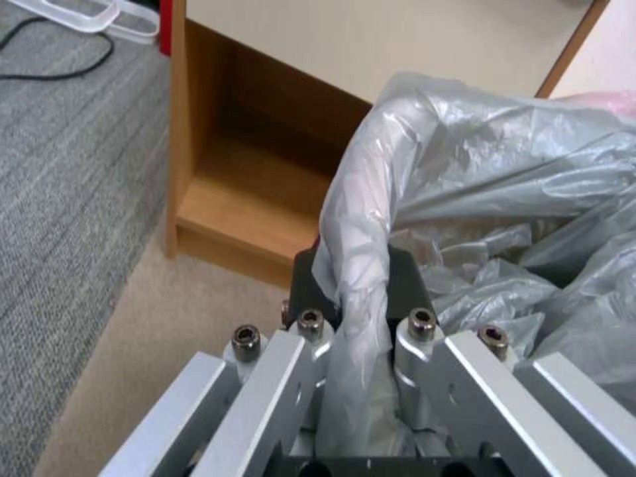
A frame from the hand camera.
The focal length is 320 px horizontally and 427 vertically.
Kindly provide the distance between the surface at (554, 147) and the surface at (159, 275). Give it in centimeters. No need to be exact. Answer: 47
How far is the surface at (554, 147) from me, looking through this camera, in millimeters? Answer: 125
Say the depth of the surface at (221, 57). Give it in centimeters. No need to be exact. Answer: 51
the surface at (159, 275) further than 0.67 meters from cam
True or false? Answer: false
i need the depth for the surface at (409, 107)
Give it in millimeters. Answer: 105
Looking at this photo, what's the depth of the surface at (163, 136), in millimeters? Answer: 645
